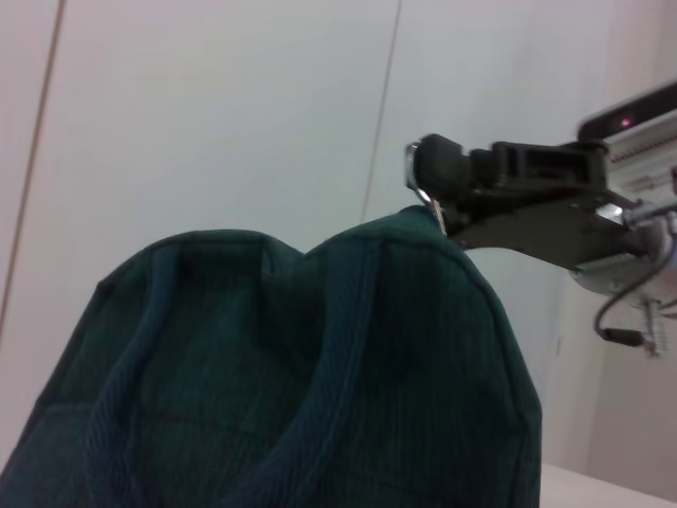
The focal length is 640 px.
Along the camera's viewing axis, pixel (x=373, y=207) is 0.713 m out.
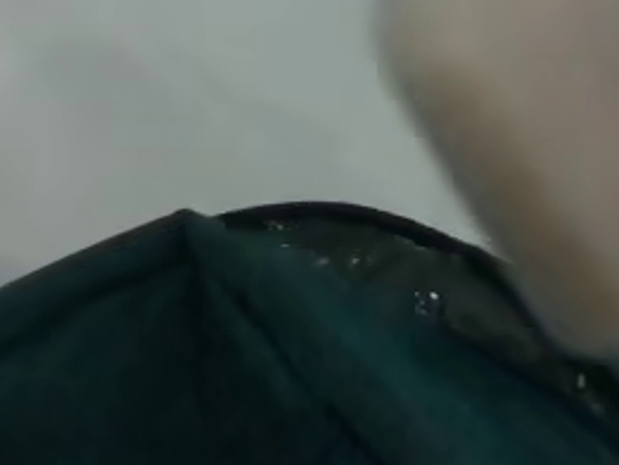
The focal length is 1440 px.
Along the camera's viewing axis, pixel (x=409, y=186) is 0.648 m out.
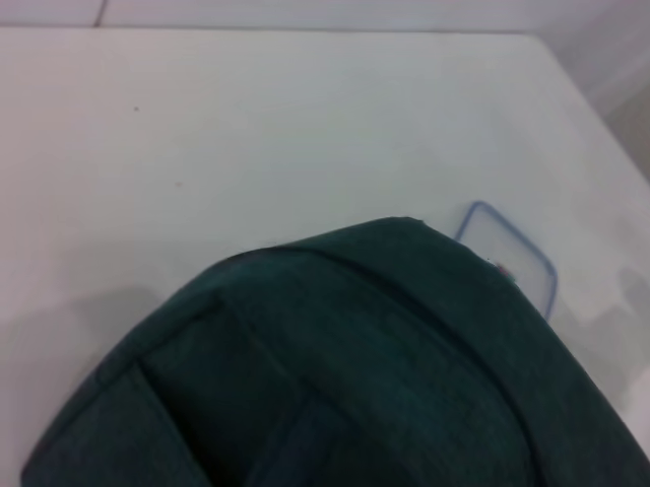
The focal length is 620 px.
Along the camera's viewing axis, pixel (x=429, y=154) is 0.567 m out.
